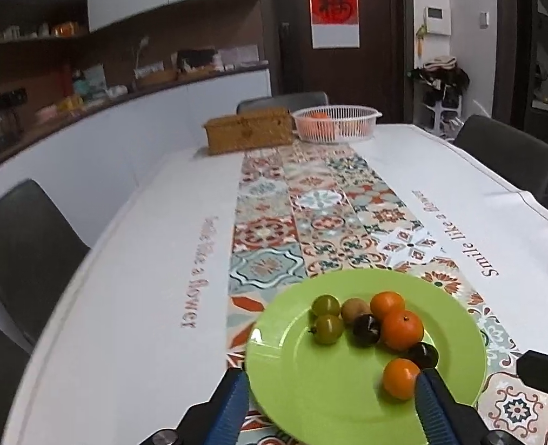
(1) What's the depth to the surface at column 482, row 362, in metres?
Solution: 0.223 m
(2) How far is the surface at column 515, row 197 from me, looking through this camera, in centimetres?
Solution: 53.0 cm
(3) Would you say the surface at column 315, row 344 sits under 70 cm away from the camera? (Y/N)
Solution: Y
